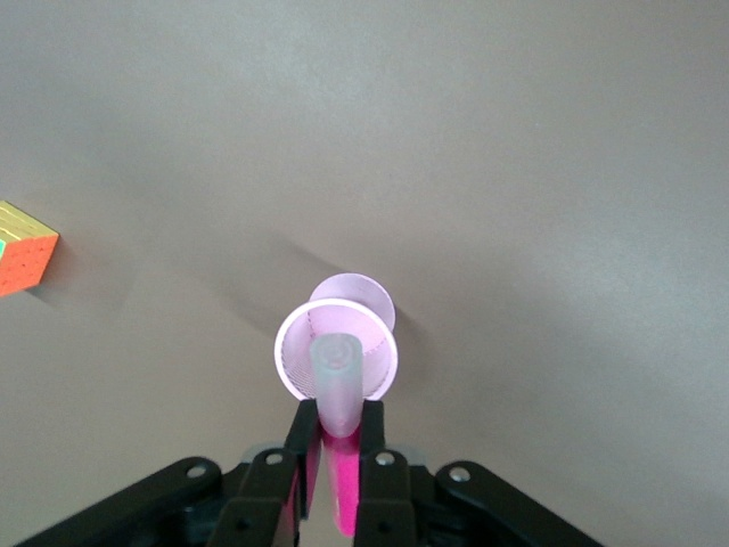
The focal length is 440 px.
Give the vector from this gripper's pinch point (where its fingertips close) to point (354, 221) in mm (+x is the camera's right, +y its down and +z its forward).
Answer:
(-1, -113, 230)

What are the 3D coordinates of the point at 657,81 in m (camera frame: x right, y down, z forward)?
(0.232, -0.157, 0.349)

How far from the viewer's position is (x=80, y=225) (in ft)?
1.35

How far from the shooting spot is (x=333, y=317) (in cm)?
40.9

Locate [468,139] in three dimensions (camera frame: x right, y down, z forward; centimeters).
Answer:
(8.5, -11.7, 37.1)

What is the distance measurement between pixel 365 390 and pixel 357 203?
0.16m

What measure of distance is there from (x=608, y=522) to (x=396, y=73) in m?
0.48

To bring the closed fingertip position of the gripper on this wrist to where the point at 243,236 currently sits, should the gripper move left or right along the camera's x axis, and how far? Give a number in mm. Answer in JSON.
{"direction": "left", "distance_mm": 104}

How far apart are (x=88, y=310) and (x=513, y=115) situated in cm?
43.6

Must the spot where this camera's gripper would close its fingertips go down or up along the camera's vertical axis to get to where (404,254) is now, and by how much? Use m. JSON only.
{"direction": "up", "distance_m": 0.083}

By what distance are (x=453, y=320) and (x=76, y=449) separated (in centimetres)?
42.6

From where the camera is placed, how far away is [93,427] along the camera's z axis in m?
0.47

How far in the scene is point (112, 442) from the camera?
1.538ft

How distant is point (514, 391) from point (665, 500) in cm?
19.6

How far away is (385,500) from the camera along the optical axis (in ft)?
0.31

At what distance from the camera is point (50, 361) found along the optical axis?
450 millimetres

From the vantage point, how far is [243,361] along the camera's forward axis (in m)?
0.43

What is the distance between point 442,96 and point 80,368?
44.1 centimetres

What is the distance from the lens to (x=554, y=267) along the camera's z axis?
1.282 ft

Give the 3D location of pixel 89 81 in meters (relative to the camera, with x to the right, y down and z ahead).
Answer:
(-0.242, -0.171, 0.381)

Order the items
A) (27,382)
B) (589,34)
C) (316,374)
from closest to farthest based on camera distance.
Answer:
(316,374) < (589,34) < (27,382)

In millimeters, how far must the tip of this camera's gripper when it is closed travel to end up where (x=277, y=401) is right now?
296

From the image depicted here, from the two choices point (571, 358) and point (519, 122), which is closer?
point (519, 122)

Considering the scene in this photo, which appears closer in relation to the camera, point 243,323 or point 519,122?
point 519,122

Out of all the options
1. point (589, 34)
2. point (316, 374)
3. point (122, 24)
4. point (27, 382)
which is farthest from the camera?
point (27, 382)

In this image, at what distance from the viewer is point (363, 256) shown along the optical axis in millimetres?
401

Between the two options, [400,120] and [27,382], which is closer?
[400,120]
